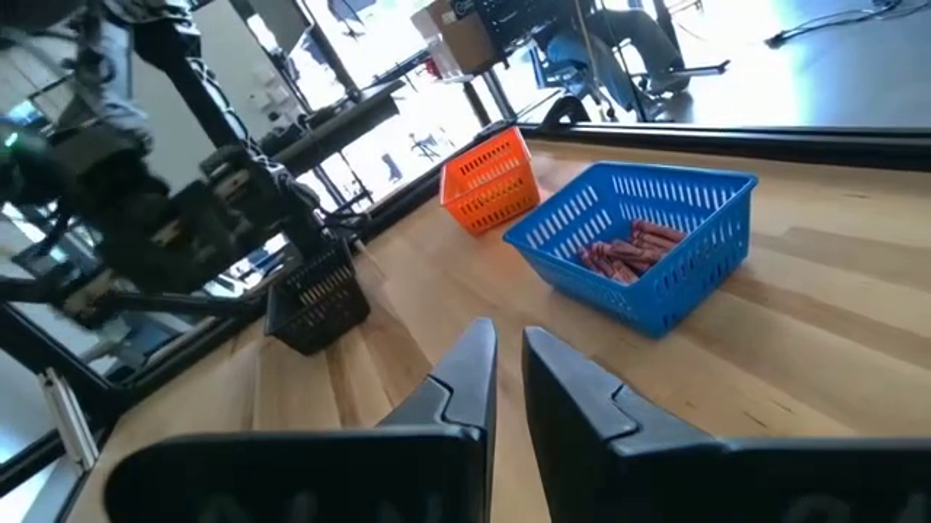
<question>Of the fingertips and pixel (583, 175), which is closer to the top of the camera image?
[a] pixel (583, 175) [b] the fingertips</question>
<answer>a</answer>
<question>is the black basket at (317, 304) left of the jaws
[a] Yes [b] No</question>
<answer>a</answer>
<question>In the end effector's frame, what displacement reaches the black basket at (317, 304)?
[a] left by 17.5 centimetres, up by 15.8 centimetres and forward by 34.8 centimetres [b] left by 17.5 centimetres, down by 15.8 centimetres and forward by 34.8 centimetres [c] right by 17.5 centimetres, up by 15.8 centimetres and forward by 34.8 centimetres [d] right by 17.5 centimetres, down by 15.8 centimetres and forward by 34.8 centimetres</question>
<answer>b</answer>
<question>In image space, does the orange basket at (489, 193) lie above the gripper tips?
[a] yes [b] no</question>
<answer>a</answer>
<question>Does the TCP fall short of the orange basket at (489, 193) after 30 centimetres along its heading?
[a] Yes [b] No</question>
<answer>a</answer>
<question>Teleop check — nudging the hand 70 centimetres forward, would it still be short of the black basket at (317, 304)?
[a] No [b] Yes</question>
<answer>a</answer>
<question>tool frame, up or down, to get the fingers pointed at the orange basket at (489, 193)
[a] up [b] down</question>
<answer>b</answer>
